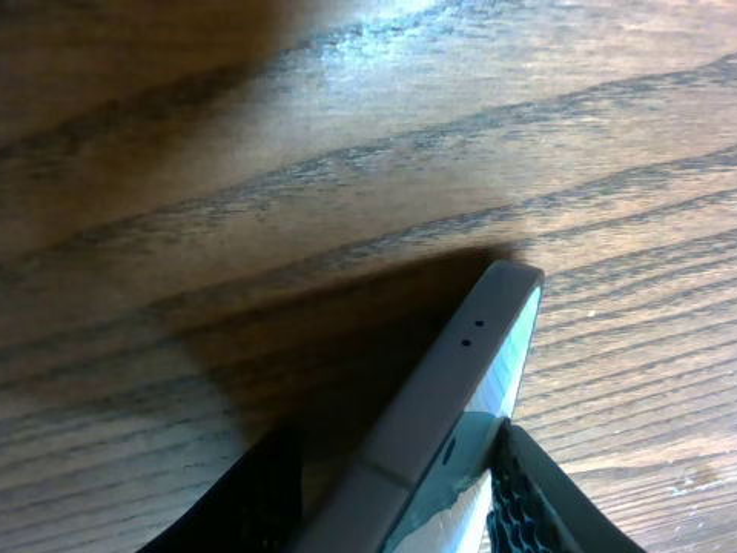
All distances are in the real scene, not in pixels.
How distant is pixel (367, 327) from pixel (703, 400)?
10.5 cm
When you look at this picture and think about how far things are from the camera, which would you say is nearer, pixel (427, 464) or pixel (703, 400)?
pixel (427, 464)
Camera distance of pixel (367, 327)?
8.5 cm
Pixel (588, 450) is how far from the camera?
13.1 cm
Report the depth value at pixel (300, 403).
9.1 cm
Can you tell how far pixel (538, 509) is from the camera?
7.3 cm
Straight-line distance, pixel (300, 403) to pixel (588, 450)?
8.5 cm
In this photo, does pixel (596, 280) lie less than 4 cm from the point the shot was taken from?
no
